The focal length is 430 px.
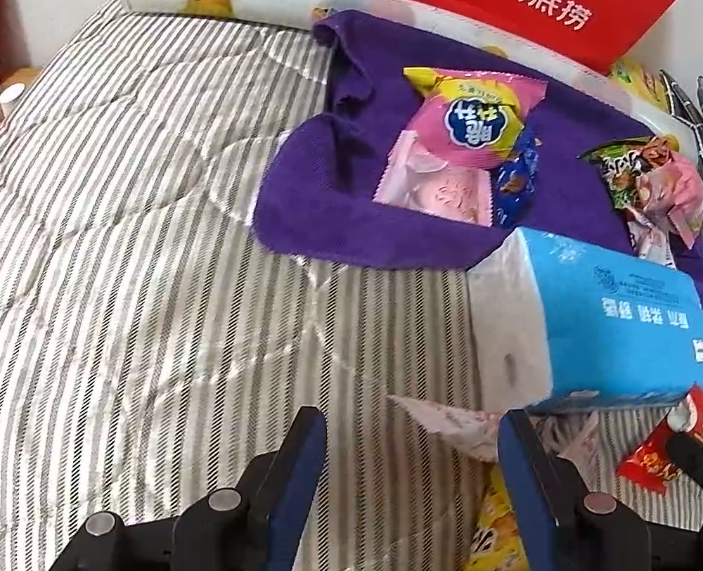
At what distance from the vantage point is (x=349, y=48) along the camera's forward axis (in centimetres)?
28.6

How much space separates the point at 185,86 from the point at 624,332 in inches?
12.38

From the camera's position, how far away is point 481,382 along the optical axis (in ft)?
0.704

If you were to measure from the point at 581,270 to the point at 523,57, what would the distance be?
0.813ft

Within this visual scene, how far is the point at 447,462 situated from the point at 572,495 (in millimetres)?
127

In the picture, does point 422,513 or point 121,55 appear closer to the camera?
point 422,513

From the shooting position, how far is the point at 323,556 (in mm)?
159

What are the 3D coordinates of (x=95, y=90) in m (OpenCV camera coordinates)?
(-0.189, -0.141, 0.251)

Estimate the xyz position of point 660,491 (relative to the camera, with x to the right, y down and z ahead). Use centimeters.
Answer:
(19.7, 13.4, 20.4)

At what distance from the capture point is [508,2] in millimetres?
332

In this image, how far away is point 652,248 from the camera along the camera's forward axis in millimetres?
277

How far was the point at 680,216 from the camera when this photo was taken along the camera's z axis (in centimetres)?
25.4

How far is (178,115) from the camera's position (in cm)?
25.7

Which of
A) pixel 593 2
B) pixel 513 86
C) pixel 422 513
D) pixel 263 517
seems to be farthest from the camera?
pixel 593 2

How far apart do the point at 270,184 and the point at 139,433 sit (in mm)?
132

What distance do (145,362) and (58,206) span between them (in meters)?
0.112

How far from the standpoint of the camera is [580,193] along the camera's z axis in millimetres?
315

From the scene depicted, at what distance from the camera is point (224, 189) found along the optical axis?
0.238m

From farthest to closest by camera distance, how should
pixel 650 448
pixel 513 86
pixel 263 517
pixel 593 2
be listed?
pixel 593 2
pixel 513 86
pixel 650 448
pixel 263 517

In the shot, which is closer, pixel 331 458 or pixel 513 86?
pixel 331 458

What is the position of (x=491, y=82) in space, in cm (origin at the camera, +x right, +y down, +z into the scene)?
(8.7, -13.4, 24.9)

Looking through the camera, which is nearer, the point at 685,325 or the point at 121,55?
the point at 685,325

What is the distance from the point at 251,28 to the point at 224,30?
0.024 meters
